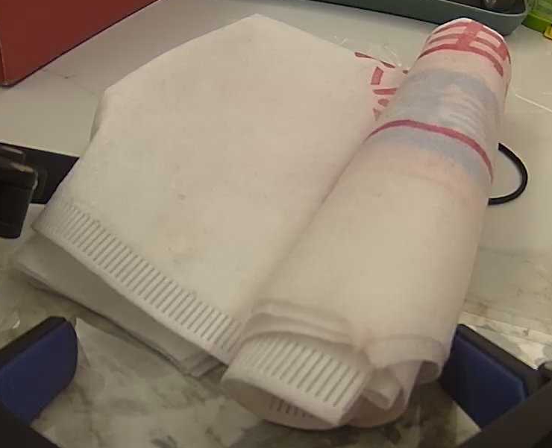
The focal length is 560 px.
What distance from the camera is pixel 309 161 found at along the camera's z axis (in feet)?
0.62

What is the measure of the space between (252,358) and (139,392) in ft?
0.14

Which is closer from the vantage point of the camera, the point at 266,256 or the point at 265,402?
the point at 265,402

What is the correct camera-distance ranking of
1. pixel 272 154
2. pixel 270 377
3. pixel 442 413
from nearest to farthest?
pixel 270 377 < pixel 442 413 < pixel 272 154

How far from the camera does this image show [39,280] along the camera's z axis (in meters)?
0.17

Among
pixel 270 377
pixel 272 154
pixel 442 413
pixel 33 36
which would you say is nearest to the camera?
pixel 270 377

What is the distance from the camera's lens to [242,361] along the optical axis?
119mm

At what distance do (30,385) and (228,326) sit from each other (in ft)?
0.19

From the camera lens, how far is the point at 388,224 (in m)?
0.14

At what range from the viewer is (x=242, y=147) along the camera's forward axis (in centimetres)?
18.7

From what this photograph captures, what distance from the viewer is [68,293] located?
159 mm

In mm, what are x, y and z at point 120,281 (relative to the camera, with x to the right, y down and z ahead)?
(-43, 16, 149)

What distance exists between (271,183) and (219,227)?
2.5 centimetres

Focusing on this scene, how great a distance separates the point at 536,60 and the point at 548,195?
152 mm

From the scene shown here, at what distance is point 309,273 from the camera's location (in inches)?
5.05

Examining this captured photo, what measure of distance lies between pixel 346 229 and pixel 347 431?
53 mm

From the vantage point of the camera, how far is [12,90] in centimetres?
26.8

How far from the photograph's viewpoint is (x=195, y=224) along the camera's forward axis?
16.5cm

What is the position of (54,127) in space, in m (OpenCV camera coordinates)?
(-0.103, -0.045, 0.243)

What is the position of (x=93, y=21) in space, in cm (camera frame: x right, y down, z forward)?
(-11.2, -12.5, 31.6)

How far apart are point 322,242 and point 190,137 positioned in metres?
0.07

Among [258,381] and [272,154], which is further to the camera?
[272,154]

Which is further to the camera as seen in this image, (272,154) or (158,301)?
(272,154)
